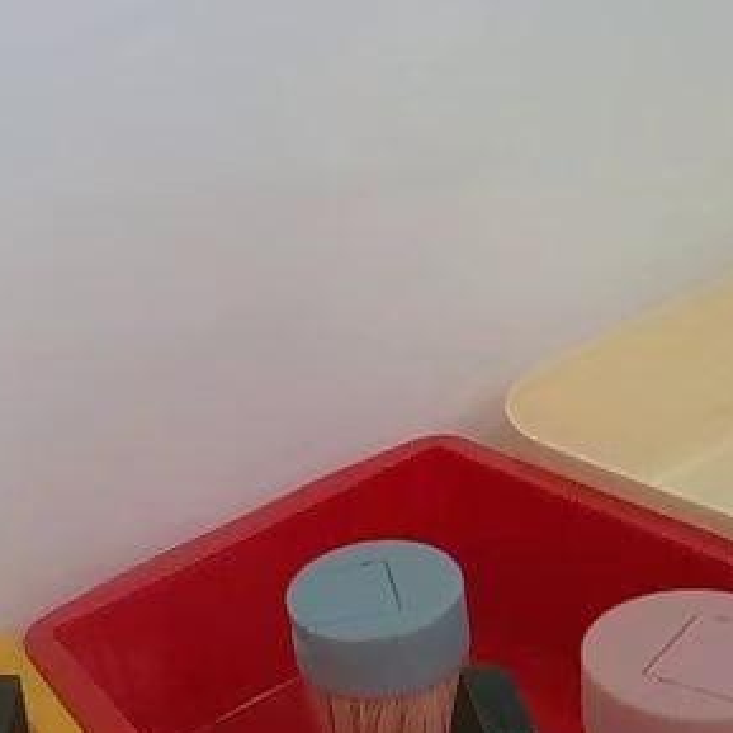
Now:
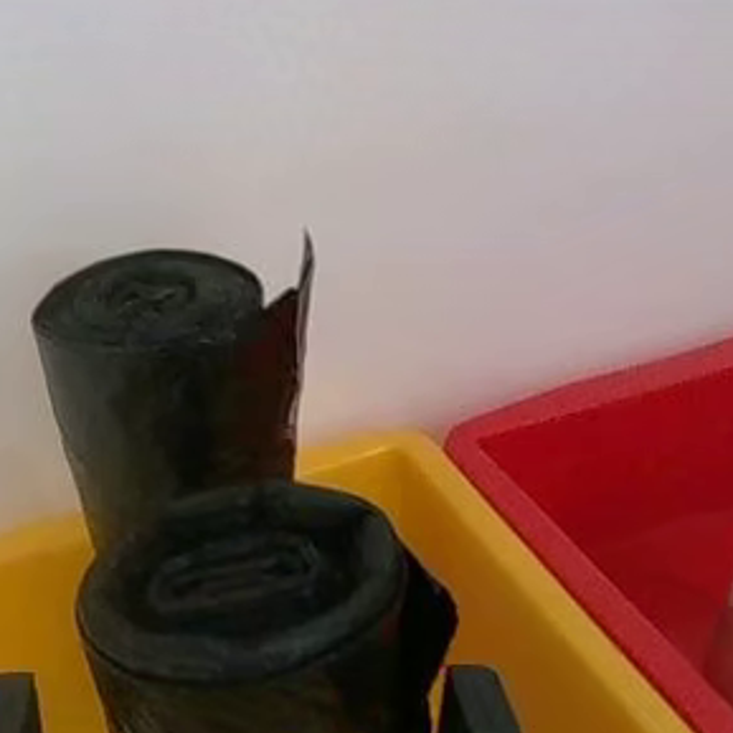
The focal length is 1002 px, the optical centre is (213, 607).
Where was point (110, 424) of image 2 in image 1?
out of view
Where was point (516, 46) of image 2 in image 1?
out of view
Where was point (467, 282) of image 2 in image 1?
[8, 490]
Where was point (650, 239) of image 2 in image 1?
[176, 421]
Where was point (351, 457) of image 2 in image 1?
out of view
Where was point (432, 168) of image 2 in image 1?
out of view
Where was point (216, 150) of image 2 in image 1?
out of view
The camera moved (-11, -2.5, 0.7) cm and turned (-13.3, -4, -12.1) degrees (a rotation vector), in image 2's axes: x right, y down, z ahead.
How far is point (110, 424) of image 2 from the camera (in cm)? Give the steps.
Match in image 1: out of view, so can't triangulate
Depth by eye ≈ 20.9 cm
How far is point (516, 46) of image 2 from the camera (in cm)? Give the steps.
Match in image 1: out of view, so can't triangulate
Depth by eye ≈ 27.4 cm
